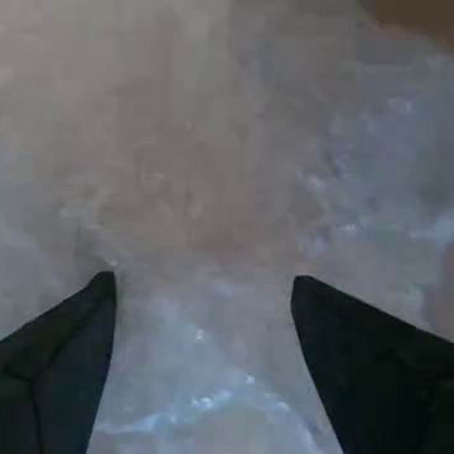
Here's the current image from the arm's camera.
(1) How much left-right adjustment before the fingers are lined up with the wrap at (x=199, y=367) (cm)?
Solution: Left by 0.4cm.
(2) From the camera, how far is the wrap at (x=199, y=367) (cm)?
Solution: Approximately 10.6cm.
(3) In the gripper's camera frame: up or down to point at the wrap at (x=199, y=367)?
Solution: Down.
